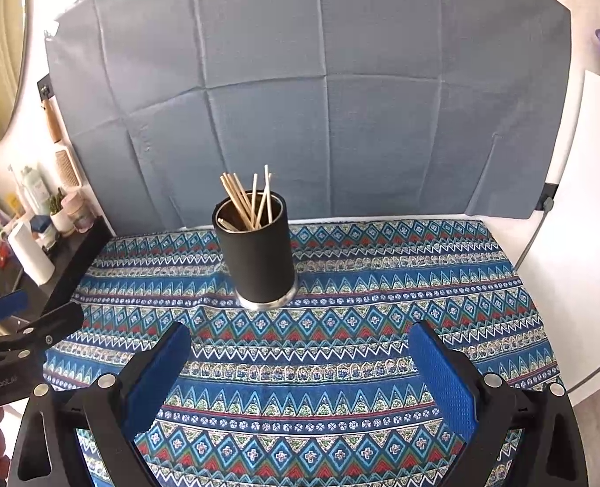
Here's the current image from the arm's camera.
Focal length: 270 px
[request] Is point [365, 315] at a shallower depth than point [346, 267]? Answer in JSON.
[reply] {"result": true}
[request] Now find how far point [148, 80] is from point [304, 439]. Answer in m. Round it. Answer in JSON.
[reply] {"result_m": 0.64}
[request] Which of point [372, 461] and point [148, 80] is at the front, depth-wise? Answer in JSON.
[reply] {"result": "point [372, 461]"}
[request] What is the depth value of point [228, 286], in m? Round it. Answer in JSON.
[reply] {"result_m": 0.49}
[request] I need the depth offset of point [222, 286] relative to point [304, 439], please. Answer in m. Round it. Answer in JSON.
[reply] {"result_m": 0.21}
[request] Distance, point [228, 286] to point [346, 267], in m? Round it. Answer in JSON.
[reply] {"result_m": 0.23}
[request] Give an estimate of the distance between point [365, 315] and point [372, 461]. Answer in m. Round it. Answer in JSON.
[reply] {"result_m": 0.24}
